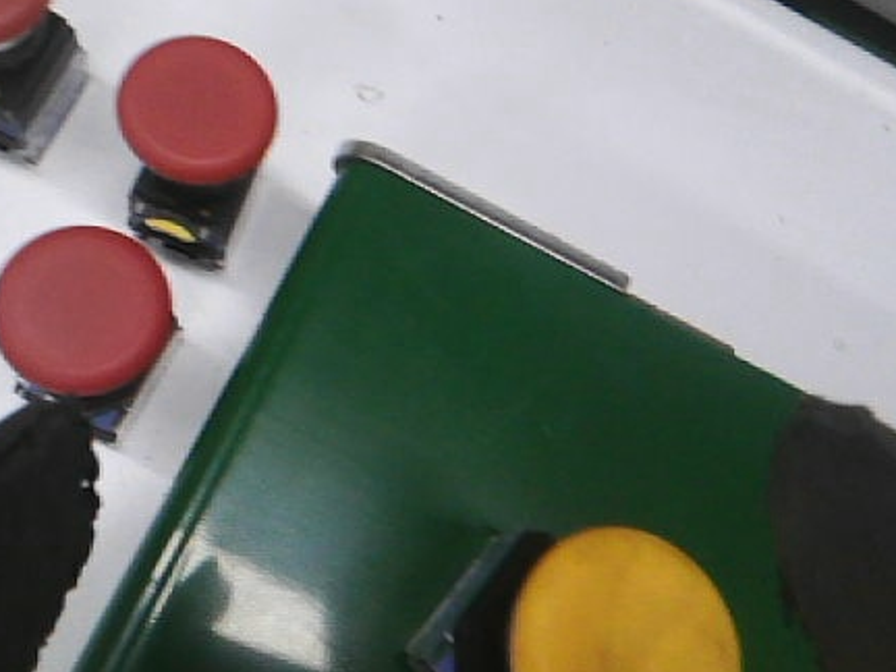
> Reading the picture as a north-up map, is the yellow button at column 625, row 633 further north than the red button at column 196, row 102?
no
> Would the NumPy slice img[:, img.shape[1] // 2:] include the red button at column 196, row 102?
no
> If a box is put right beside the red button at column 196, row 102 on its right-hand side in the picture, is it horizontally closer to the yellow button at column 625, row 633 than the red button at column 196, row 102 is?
yes
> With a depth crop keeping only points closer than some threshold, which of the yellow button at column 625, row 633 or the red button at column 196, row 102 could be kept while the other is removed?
the yellow button
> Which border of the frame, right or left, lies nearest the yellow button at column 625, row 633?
right
